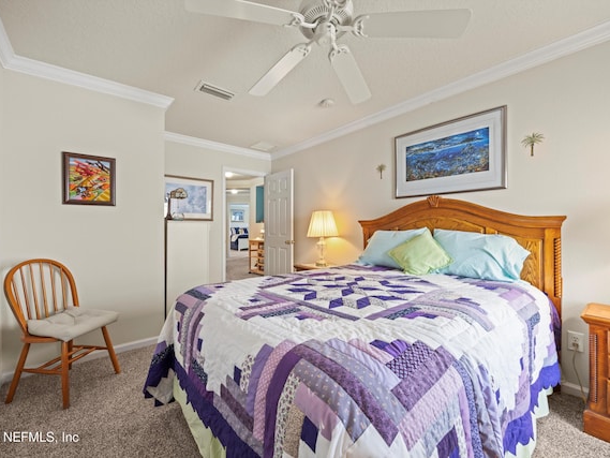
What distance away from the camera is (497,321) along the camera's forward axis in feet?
4.40

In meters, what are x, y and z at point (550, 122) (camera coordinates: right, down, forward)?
(1.79, -0.78, 2.11)

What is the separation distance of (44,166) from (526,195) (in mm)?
3826

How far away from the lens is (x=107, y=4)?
166 centimetres

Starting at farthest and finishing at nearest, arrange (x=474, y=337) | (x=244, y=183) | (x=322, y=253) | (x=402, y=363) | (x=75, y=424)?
(x=244, y=183) → (x=322, y=253) → (x=75, y=424) → (x=474, y=337) → (x=402, y=363)

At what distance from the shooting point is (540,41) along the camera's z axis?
6.58 ft

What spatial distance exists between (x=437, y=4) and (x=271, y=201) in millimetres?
3425

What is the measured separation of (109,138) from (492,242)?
3324 millimetres

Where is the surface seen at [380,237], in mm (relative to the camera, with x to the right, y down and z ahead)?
(725, 84, 2792)

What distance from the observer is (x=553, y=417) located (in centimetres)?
175

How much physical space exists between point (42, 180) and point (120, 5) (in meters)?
1.53

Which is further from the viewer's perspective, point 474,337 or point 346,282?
point 346,282

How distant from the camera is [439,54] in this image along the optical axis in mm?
2147

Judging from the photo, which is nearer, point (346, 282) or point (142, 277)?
point (346, 282)

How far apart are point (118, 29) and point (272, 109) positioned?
5.05 feet

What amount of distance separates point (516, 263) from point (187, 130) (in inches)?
149

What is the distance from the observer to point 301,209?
14.4 feet

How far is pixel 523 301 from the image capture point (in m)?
1.67

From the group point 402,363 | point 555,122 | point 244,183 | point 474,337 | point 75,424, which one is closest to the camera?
point 402,363

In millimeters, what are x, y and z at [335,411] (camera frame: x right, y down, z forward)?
(75, 460, 725)

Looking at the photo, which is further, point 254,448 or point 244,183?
point 244,183

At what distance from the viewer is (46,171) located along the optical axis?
7.65ft

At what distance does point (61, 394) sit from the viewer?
1.97 m
